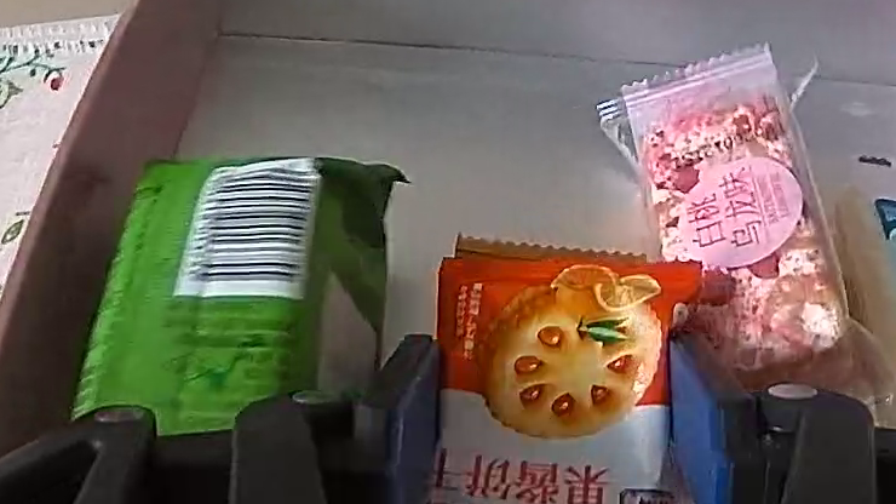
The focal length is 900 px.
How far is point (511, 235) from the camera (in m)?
0.217
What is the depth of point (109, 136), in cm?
17.5
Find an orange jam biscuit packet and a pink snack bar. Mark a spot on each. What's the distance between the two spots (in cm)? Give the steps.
Orange jam biscuit packet: pixel (560, 391), depth ~ 15.7 cm
Pink snack bar: pixel (736, 221), depth ~ 18.7 cm
Gap across the image ~ 4.7 cm
Depth gap = 18.7 - 15.7 = 3.0 cm
Straight-line distance = sqrt(gap across the image**2 + depth gap**2) = sqrt(4.7**2 + 3.0**2) = 5.6 cm
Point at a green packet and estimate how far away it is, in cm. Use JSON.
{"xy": [231, 280], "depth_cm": 14.3}
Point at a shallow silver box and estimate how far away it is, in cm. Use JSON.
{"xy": [270, 1], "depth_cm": 23.9}
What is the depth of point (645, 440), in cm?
15.3
